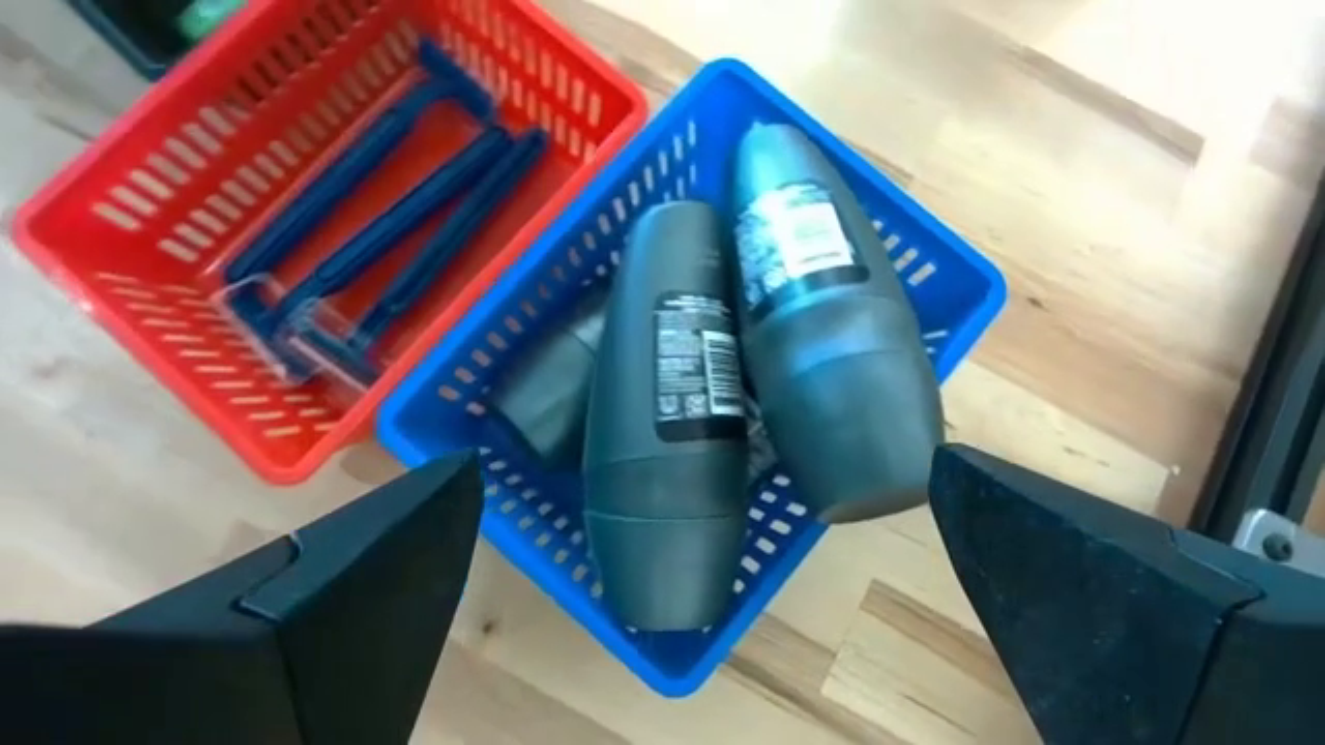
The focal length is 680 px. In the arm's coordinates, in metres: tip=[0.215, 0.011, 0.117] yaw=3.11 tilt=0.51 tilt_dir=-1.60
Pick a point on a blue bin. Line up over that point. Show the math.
Blue bin: at (943, 261)
Spot straight below the gripper: (704, 484)
Offset right in the picture ≈ 0.075 m
Offset up in the picture ≈ 0.066 m
Picture right, in the arm's axes = (cos(yaw), sin(yaw)) = (cos(3.11), sin(3.11)) = (-1.000, 0.032)
Picture up, in the arm's axes = (-sin(yaw), cos(yaw)) = (-0.032, -1.000)
Move = offset right × picture right + offset up × picture up = 0.075 × (-1.000, 0.032) + 0.066 × (-0.032, -1.000) = (-0.077, -0.064) m
New position = tip + move = (0.215, 0.011) + (-0.077, -0.064) = (0.138, -0.053) m
Distance to move = √((-0.077)² + (-0.064)²) = 0.100 m
Lined up to begin with (within 0.02 m)? 0.100 ≥ 0.02, so no
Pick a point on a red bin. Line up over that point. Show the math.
Red bin: at (143, 197)
Spot straight below the gripper: (704, 484)
Offset right in the picture ≈ -0.173 m
Offset up in the picture ≈ 0.088 m
Picture right, in the arm's axes = (cos(yaw), sin(yaw)) = (cos(3.11), sin(3.11)) = (-1.000, 0.032)
Picture up, in the arm's axes = (-sin(yaw), cos(yaw)) = (-0.032, -1.000)
Move = offset right × picture right + offset up × picture up = -0.173 × (-1.000, 0.032) + 0.088 × (-0.032, -1.000) = (0.170, -0.094) m
New position = tip + move = (0.215, 0.011) + (0.170, -0.094) = (0.385, -0.083) m
Distance to move = √(0.170² + (-0.094)²) = 0.194 m
Lined up to begin with (within 0.02 m)? 0.194 ≥ 0.02, so no
